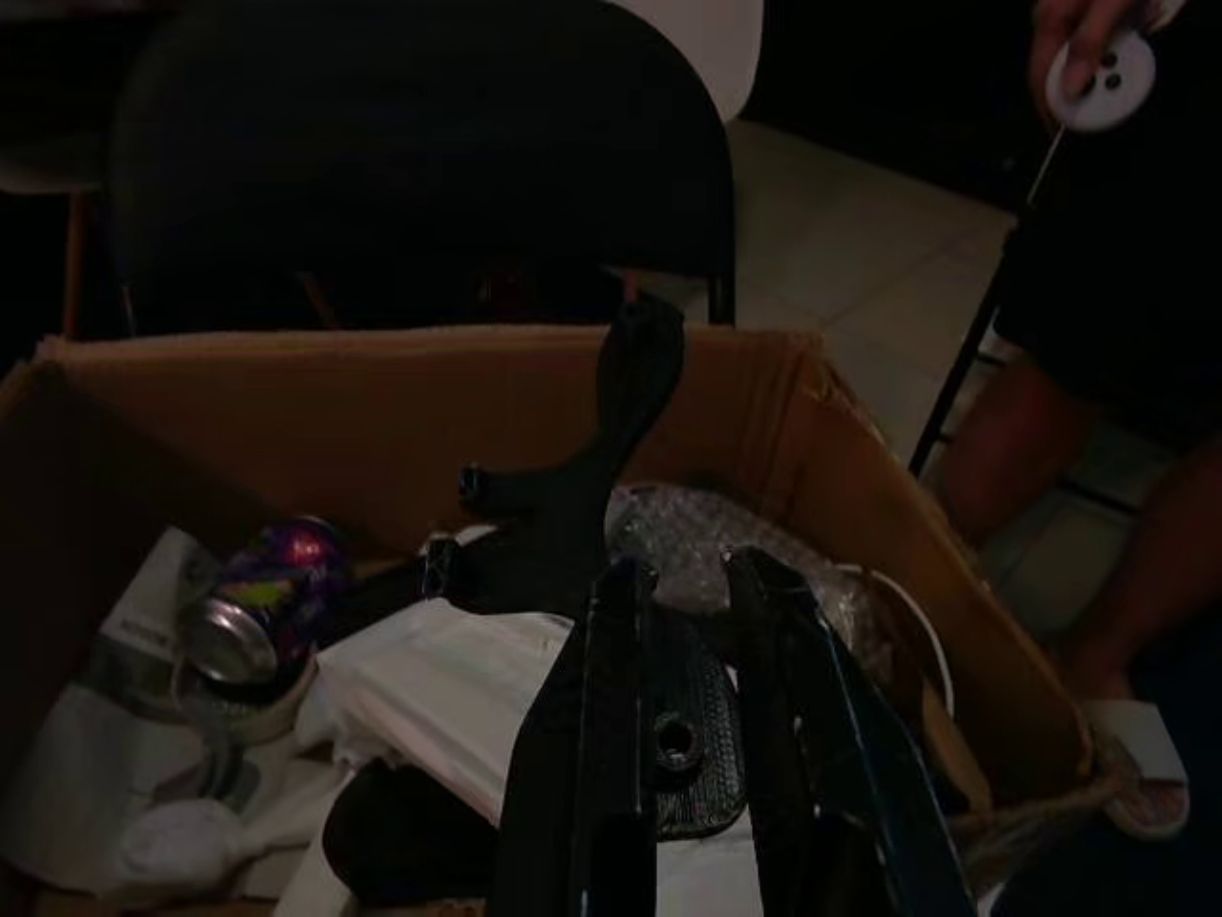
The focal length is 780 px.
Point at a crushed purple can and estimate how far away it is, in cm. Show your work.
Position in the image: (256, 621)
Opposite edges: (207, 675), (337, 533)
Span in the image = sqrt((337 - 207)^2 + (675 - 533)^2) = 193 px
Real span: about 10.9 cm
Depth = focal length * real span / span in the image = 780 * 10.9 / 193 = 44.1 cm
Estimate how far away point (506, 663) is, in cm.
33.6
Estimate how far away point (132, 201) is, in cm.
48.5
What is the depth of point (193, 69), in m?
0.48
